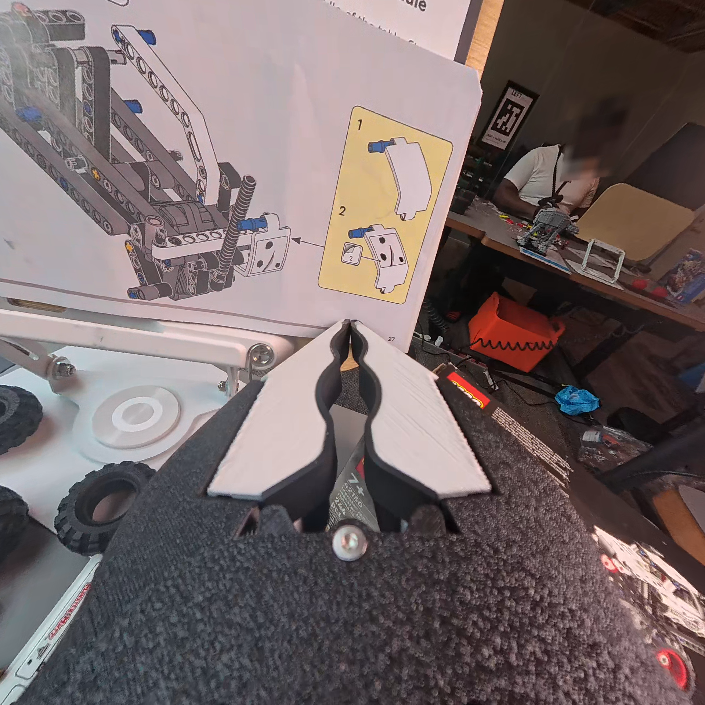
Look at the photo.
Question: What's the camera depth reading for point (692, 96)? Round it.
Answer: That's 95 inches.

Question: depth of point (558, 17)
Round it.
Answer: I'd estimate 89 inches.

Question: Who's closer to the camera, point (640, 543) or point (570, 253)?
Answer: The closer one is point (640, 543).

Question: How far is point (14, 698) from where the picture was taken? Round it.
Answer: It's about 6 inches away.

